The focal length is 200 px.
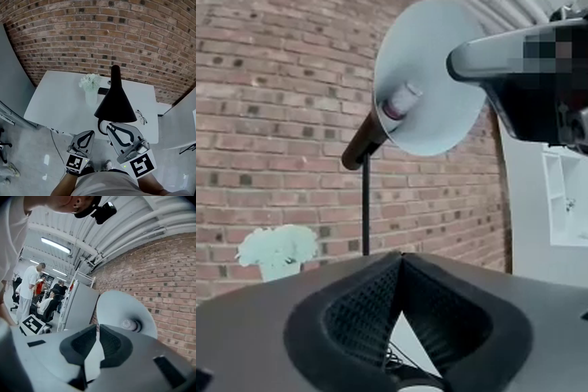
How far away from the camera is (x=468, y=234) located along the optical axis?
42.13 inches

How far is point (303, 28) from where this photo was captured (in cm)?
64.6

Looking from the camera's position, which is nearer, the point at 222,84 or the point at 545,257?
the point at 222,84

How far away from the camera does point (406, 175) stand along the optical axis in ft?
2.916

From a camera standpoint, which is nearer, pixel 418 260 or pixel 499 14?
pixel 418 260

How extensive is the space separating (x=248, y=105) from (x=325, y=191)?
0.409 metres

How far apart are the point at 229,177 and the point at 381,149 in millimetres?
573

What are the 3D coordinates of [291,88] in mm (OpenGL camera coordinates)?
(-384, 386, -648)

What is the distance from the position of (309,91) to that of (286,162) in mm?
292

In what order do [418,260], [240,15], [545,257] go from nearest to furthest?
[418,260] → [240,15] → [545,257]

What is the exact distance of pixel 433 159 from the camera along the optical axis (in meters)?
0.964

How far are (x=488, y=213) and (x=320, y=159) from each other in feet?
3.194

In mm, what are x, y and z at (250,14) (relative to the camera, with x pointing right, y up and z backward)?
(-601, 707, -530)

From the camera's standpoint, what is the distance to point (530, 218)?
3.445 feet

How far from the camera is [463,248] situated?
1047 mm

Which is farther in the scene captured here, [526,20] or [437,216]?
[526,20]

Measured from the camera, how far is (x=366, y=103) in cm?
79.8

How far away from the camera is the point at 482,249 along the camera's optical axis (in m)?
1.124

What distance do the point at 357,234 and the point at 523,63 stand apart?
74.8 cm

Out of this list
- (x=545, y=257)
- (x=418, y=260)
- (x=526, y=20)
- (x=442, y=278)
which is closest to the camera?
(x=442, y=278)

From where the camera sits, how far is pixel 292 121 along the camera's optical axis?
658 mm

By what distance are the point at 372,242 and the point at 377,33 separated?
995 millimetres

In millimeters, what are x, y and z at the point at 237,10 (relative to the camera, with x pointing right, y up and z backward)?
(-658, 717, -499)
